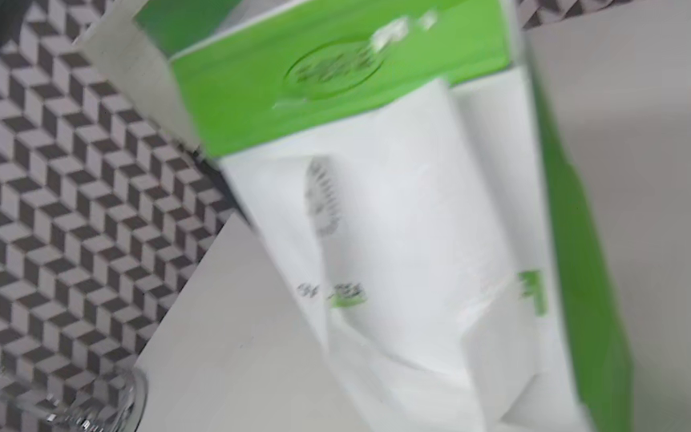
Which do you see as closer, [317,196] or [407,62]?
[407,62]

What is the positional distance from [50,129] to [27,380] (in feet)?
0.919

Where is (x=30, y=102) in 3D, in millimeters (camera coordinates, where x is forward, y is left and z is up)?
(676, 365, 115)

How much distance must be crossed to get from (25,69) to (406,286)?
64.9 cm

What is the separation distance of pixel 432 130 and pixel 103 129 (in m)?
0.660

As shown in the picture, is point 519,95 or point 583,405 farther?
point 583,405

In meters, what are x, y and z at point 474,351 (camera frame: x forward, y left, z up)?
(0.170, -0.043, -0.042)

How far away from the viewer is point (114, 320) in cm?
72.4

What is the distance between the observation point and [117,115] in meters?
0.741

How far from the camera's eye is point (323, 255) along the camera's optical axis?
0.188 meters

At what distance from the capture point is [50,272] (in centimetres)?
67.6

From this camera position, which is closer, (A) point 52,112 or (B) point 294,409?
(B) point 294,409

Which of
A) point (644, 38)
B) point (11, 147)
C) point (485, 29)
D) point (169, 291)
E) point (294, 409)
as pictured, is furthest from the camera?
point (169, 291)

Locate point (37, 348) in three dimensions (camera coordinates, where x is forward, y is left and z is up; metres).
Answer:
(0.659, 0.380, -0.156)

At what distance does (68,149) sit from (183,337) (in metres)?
0.263

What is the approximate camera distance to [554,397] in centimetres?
18.9

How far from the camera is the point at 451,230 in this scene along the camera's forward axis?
0.167 m

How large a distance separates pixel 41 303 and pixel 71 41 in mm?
298

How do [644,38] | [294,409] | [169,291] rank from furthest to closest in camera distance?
[169,291], [644,38], [294,409]

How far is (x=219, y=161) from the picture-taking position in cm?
20.8

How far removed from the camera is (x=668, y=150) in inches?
15.80

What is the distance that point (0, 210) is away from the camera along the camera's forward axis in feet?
2.117

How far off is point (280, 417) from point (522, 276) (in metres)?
0.327
